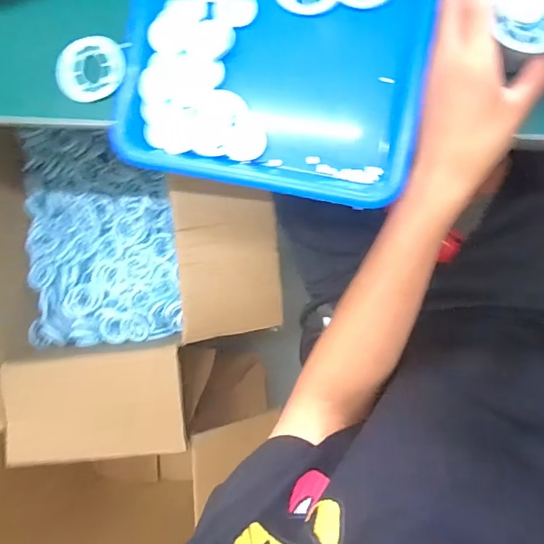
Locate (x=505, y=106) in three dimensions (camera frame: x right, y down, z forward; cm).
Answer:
(16.7, -11.8, 26.1)

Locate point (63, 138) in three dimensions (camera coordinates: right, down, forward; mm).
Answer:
(-411, -279, 882)

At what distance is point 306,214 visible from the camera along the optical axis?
53.3cm

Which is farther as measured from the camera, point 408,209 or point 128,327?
point 128,327

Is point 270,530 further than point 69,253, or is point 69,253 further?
point 69,253

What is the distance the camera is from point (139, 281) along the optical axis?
93.0 cm

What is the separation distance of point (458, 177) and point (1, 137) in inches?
35.33

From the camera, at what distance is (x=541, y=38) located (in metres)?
0.250

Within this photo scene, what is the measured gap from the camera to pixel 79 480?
1.201 m

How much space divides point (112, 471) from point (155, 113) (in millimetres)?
1140

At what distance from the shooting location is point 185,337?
30.36 inches

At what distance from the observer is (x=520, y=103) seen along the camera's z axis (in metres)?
0.262

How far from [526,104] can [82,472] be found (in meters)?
1.284

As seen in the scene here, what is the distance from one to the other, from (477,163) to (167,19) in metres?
0.292

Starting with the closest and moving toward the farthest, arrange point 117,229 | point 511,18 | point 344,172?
point 511,18, point 344,172, point 117,229

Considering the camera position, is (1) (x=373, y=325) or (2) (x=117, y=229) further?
(2) (x=117, y=229)

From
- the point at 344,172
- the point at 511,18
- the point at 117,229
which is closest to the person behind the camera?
the point at 511,18

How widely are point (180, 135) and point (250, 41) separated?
0.341 ft

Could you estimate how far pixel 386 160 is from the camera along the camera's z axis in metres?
0.335

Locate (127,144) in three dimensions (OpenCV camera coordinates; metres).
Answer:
(-0.122, -0.114, 0.371)

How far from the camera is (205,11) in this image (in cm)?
35.3

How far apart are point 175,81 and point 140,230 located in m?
0.567

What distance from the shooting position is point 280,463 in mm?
329
